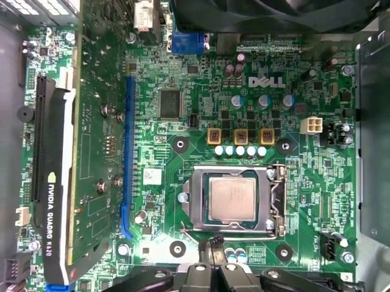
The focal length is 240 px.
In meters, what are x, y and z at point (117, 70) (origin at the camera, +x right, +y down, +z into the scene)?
(-0.047, -0.049, 0.150)

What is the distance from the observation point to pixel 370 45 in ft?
0.558

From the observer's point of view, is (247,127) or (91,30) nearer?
(91,30)

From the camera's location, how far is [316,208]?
0.170m

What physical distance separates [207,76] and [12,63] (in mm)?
145

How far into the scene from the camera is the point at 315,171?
0.561 feet

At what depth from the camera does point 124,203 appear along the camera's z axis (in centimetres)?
16.3

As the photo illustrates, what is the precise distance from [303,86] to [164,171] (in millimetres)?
118

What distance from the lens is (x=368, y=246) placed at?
17.6 centimetres

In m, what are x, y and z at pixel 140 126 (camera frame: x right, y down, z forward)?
(-0.039, -0.017, 0.177)

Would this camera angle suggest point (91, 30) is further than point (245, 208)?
No

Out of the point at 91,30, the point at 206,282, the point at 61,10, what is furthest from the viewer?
the point at 61,10

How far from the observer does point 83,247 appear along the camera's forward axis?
113 mm

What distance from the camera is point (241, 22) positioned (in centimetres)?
12.3

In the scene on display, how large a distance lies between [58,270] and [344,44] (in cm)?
21.5

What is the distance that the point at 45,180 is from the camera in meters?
0.106

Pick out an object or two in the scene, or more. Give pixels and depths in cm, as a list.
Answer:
- cpu [231, 199]: 16.8 cm
- green motherboard [201, 122]: 17.6 cm
- graphics card [52, 182]: 10.6 cm

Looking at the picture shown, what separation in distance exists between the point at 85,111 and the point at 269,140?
0.118 m
